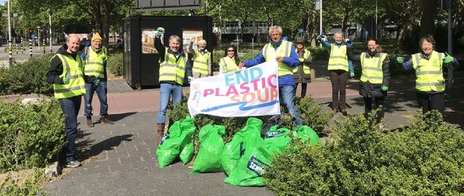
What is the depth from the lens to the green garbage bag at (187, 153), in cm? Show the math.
Opposite edges: (193, 142), (180, 160)
True size across the view ≈ 28.2 cm
Apparent size = √((193 - 180)² + (160 - 142)²) = 22 px
Focal length ≈ 460 px
Distance = focal length × true size / apparent size = 460 × 28.2 / 22 = 589.6 cm
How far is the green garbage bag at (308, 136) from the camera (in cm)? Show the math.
Opposite edges: (292, 131), (321, 143)
True size across the view ≈ 39.2 cm
Apparent size = √((321 - 292)² + (143 - 131)²) = 31 px
Distance = focal length × true size / apparent size = 460 × 39.2 / 31 = 581.7 cm
